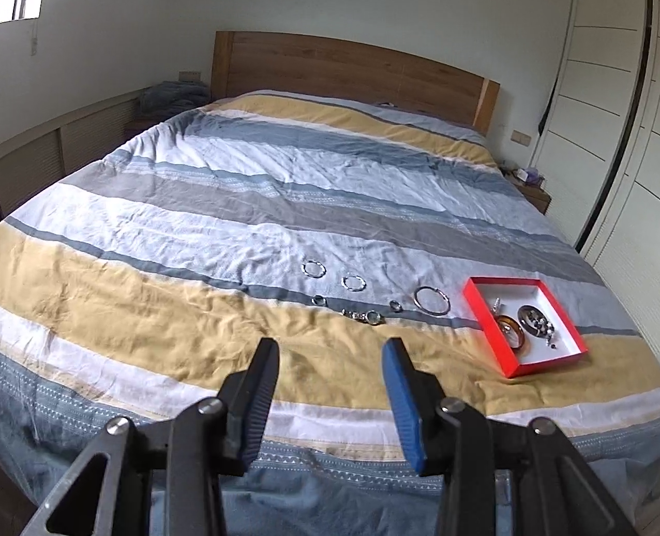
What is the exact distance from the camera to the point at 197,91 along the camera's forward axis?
1675mm

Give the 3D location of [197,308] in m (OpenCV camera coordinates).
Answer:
(-0.190, 0.058, 0.426)

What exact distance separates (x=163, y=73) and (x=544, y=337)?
2446mm

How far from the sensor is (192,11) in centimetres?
141.6

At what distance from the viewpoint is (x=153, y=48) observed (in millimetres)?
1454

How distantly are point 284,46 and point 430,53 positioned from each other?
916 mm

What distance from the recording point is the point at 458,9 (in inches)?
55.07

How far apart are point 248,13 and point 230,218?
1.74 meters

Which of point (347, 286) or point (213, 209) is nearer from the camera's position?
point (347, 286)

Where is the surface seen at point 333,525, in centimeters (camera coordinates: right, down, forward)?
(0.3, 22.9, 21.3)

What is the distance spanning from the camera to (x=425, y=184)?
1.04 meters

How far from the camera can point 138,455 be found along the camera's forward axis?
62 millimetres

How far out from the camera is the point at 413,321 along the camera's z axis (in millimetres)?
487

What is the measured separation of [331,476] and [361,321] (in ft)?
0.81

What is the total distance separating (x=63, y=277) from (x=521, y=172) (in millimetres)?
2416

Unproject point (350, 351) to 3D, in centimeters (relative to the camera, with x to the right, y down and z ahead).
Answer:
(2.8, 11.2, 41.7)

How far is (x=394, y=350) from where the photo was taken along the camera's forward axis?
0.11 metres

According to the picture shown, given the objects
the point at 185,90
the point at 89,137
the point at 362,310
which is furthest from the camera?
the point at 185,90

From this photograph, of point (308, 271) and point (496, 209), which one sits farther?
point (496, 209)

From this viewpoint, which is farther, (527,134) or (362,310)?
(527,134)

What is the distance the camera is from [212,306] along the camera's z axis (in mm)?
434

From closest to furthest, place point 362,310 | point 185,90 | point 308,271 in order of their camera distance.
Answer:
1. point 362,310
2. point 308,271
3. point 185,90

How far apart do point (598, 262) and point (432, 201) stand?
4.104ft
